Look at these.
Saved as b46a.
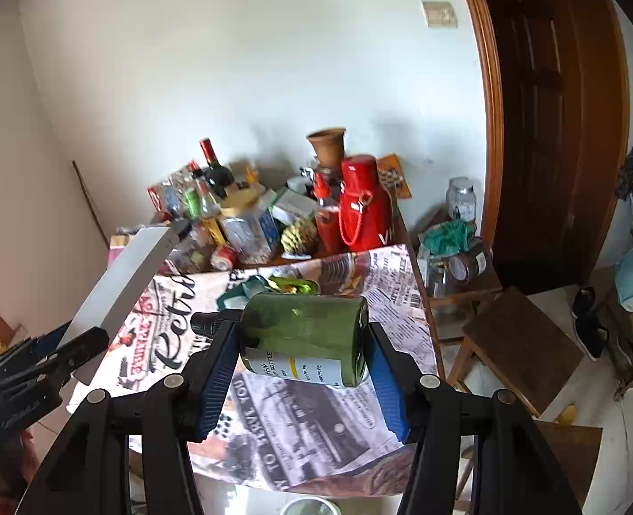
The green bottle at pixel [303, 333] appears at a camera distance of 10 cm.
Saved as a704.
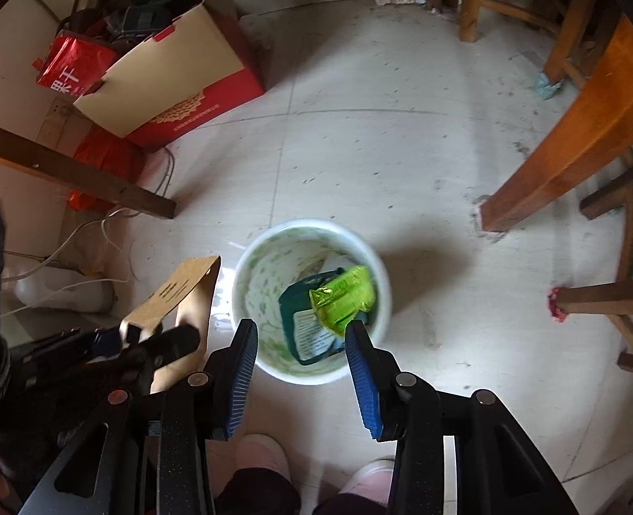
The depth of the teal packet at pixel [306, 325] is 32 cm.
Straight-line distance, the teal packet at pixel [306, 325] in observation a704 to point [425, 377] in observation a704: 24 cm.
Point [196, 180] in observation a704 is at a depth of 57 cm.
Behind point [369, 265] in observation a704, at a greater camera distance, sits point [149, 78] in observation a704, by 10 cm.
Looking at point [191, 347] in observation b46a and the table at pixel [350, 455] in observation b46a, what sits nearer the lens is the table at pixel [350, 455] in observation b46a.
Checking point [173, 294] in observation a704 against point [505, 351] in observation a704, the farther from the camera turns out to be point [505, 351] in observation a704.
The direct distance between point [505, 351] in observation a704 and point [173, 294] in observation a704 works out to 49 cm.
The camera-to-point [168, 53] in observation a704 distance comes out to 34 cm.
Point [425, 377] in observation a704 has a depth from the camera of 40 cm.
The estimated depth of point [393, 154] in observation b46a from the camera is 75 cm.
